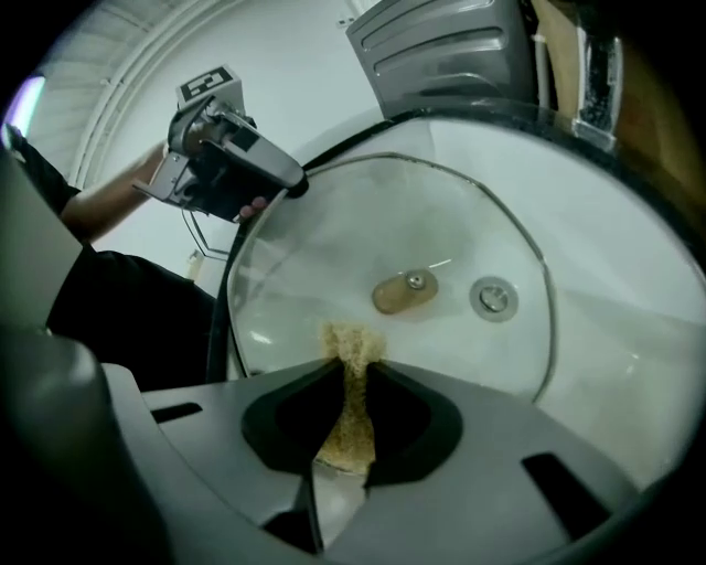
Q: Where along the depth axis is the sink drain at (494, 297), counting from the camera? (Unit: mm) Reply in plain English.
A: The sink drain at (494, 297) has a depth from the camera of 164mm.
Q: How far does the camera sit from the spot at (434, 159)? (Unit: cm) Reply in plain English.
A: From the viewpoint of this photo, the spot at (434, 159) is 21.5cm away.
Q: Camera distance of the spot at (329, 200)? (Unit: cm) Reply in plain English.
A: The camera sees the spot at (329, 200) at a depth of 22.5cm.
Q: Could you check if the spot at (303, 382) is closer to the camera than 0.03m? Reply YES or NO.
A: NO
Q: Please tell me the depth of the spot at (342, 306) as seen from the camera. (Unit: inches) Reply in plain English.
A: The distance from the camera to the spot at (342, 306) is 7.9in.
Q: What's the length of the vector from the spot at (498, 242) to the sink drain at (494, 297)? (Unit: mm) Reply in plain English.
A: A string stretched from the spot at (498, 242) to the sink drain at (494, 297) would measure 74mm.
